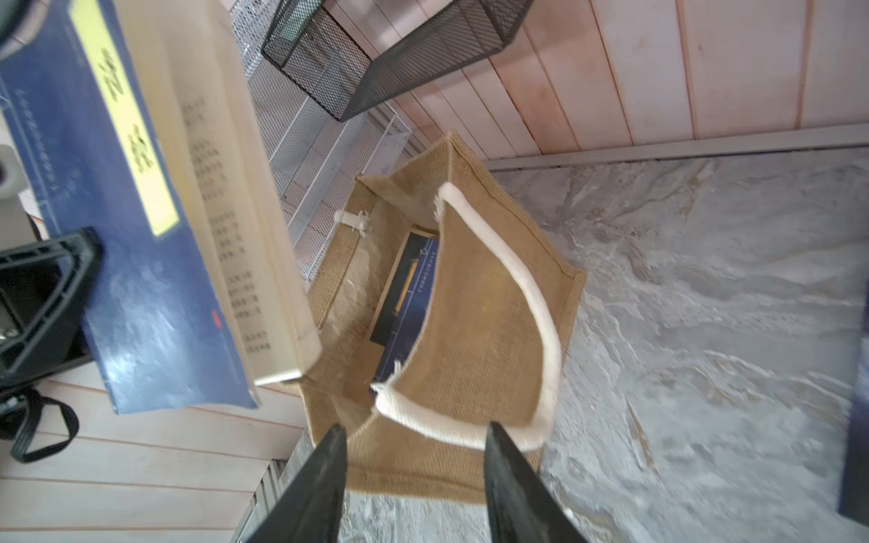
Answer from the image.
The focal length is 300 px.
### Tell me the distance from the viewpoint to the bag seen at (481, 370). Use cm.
Somewhere near 26.4 cm.

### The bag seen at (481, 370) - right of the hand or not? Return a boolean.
true

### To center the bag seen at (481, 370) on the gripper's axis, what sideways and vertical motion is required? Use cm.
Shift 5.3 cm right and 10.4 cm down.

